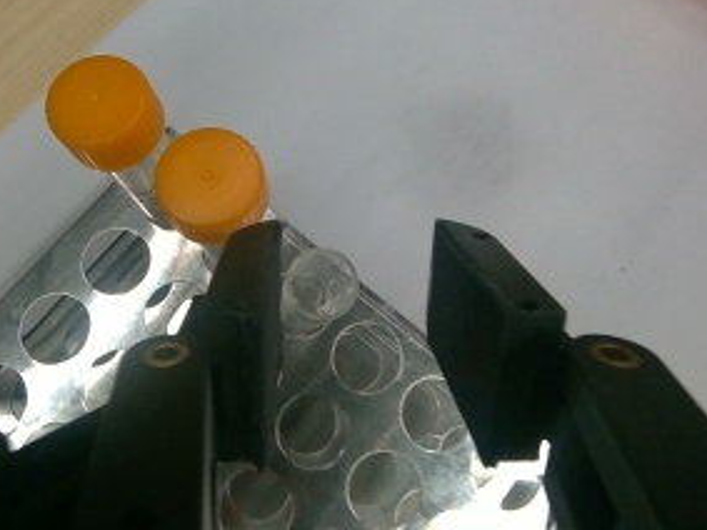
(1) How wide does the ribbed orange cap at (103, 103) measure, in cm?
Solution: roughly 2.2 cm
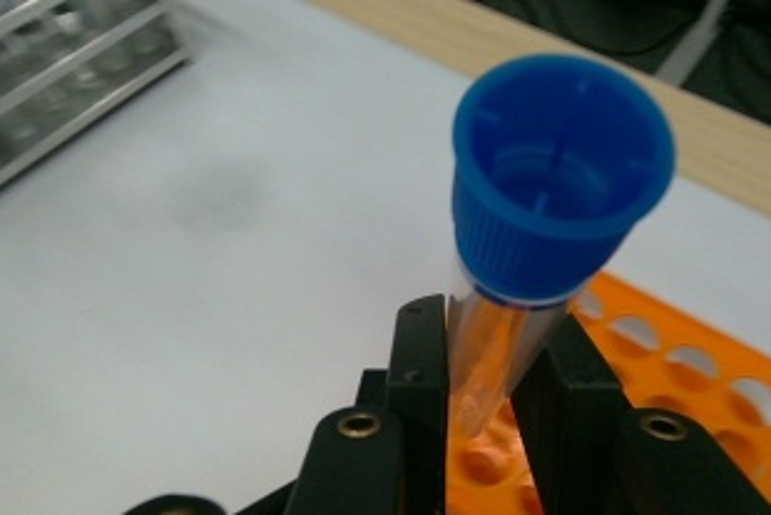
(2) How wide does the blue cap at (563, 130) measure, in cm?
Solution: roughly 1.9 cm
